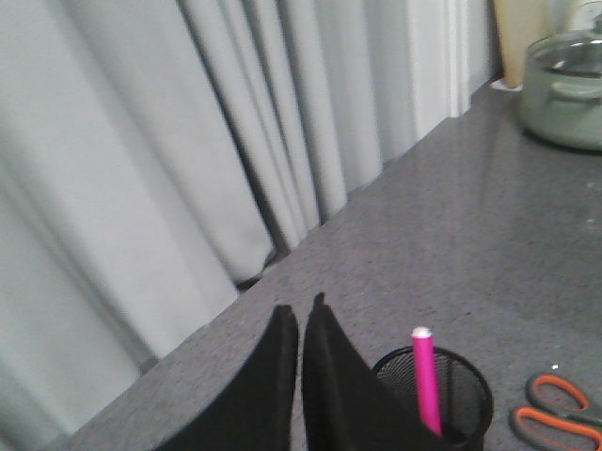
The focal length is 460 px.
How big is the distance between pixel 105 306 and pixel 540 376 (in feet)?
1.424

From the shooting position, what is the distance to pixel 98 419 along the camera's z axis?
18.84 inches

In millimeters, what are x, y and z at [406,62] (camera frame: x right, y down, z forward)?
(178, -245, 790)

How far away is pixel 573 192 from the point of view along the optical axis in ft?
2.172

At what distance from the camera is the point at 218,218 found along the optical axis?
59.4 cm

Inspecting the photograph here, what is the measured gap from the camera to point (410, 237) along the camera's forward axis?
64.2 centimetres

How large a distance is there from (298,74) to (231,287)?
295mm

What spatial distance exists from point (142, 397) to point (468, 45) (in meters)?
0.814

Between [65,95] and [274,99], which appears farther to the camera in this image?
[274,99]

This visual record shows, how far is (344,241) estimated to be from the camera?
0.658m

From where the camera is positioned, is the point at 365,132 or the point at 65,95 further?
the point at 365,132

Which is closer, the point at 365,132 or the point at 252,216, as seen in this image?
the point at 252,216

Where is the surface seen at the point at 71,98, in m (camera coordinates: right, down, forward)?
(-0.185, -0.088, 0.378)

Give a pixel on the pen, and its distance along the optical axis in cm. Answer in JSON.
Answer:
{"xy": [427, 375], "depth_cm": 35.0}

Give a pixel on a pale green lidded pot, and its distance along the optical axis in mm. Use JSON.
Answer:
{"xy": [563, 88], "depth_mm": 690}

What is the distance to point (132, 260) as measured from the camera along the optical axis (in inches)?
18.57

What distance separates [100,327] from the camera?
479mm

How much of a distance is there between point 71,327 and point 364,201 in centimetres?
45.0

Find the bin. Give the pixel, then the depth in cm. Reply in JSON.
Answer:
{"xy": [462, 395], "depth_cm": 36.9}

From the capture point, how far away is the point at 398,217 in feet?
2.245
